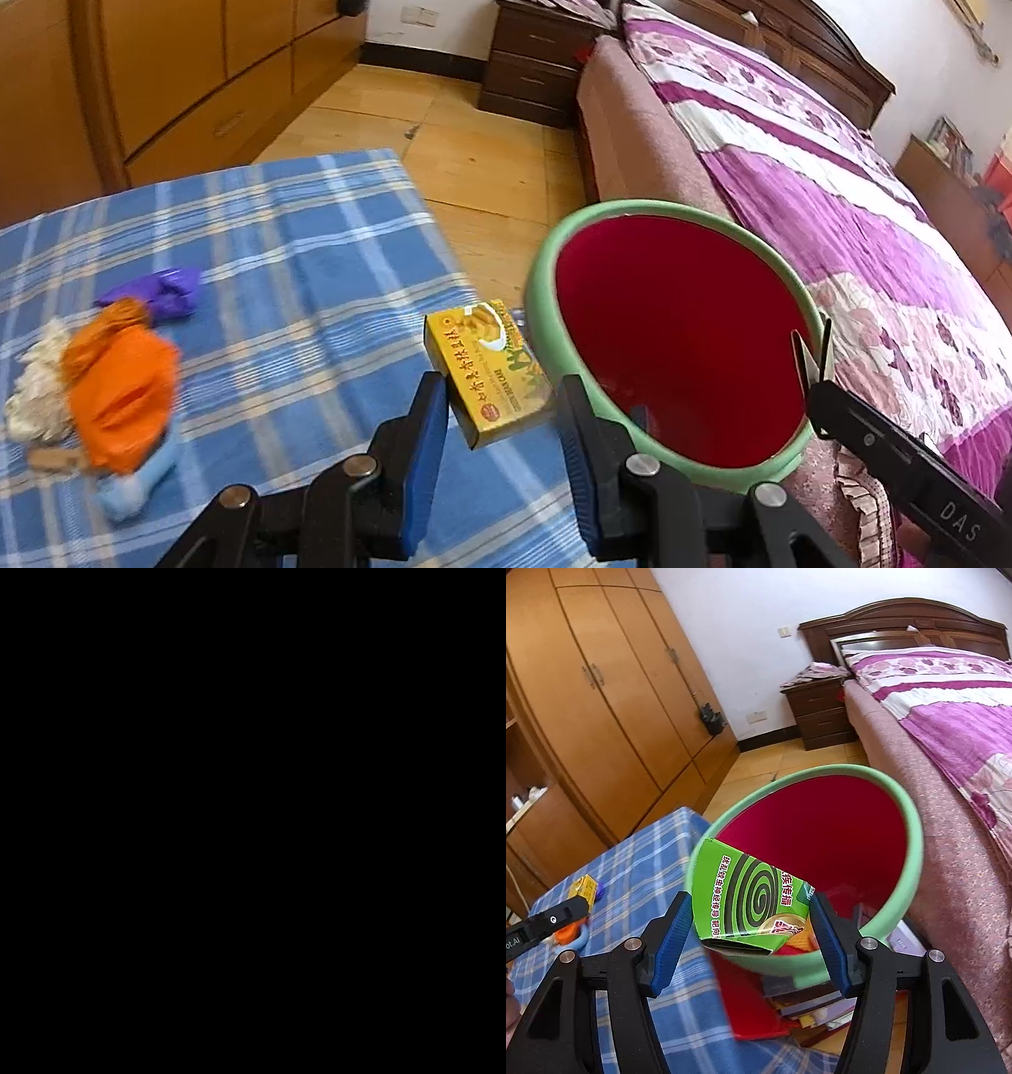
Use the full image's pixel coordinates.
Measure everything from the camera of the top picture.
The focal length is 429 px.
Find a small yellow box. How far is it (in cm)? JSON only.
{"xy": [489, 372], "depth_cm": 12.0}
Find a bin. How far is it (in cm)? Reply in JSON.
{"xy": [548, 303], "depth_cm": 24.5}
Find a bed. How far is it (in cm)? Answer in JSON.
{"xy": [827, 164], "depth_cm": 106.4}
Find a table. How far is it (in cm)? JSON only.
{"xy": [304, 261], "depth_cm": 26.2}
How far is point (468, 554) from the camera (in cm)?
16.4
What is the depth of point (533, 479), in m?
0.20
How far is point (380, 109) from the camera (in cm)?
161.1
